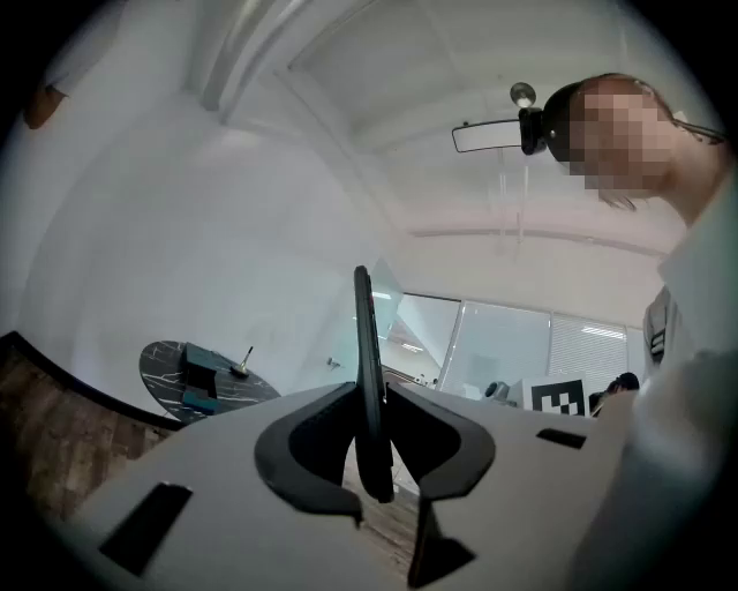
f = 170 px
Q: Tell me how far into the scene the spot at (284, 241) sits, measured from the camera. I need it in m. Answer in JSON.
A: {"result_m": 1.250}
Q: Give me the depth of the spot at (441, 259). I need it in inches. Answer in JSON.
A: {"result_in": 100.0}
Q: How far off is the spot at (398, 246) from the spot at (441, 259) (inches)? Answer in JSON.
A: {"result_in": 28.4}
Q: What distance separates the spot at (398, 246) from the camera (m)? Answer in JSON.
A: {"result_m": 2.792}
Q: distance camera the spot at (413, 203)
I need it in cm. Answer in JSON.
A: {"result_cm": 240.1}
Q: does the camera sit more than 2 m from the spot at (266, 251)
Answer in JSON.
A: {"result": false}
